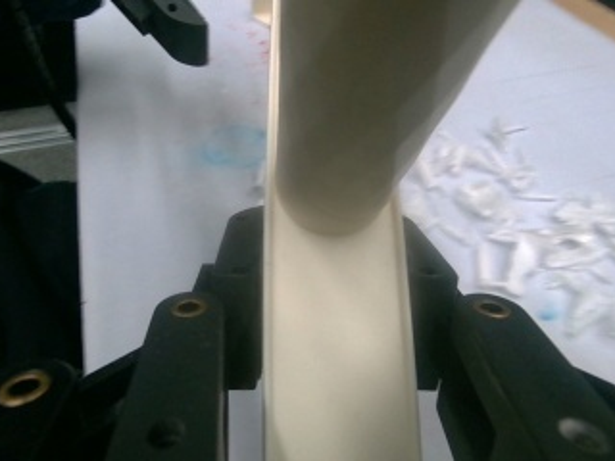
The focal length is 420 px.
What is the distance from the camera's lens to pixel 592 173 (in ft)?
0.96

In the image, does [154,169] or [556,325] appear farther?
[154,169]

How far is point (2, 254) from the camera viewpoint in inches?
9.80

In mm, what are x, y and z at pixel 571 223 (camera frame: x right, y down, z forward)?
(161, -4, 263)

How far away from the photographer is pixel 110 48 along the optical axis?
1.140ft

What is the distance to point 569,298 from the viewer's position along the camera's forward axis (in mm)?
228

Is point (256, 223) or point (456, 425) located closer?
point (456, 425)

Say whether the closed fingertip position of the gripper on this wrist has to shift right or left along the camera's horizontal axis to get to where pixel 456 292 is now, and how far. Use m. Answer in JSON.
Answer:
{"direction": "right", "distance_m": 0.027}

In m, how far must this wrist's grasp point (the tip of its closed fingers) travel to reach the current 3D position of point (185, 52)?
0.08

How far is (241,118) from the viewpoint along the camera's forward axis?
0.995ft

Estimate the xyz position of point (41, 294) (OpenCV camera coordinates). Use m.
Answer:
(-0.164, 0.040, 0.247)

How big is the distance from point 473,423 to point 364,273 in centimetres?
3.1

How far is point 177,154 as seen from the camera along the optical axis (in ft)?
0.90

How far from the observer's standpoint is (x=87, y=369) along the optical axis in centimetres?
18.2

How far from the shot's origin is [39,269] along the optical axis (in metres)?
0.27

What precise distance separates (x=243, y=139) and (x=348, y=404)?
24.3 centimetres

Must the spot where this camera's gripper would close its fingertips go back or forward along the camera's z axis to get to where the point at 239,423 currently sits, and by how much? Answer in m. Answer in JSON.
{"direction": "forward", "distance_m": 0.062}

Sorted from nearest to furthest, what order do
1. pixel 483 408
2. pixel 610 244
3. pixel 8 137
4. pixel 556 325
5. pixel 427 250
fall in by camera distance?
pixel 483 408, pixel 427 250, pixel 556 325, pixel 610 244, pixel 8 137

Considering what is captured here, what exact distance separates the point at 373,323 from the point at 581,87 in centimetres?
38.5

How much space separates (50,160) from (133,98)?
3.578 ft

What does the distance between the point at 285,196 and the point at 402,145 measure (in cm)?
3.0

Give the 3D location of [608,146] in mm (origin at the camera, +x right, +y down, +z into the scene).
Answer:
(218, -61, 314)

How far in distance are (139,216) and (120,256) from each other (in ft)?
0.10

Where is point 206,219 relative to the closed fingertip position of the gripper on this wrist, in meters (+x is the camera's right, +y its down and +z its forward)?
(-0.062, -0.015, 0.129)

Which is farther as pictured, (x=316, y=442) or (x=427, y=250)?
(x=427, y=250)

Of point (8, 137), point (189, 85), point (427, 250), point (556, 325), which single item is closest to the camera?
point (427, 250)

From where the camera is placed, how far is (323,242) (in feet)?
0.29
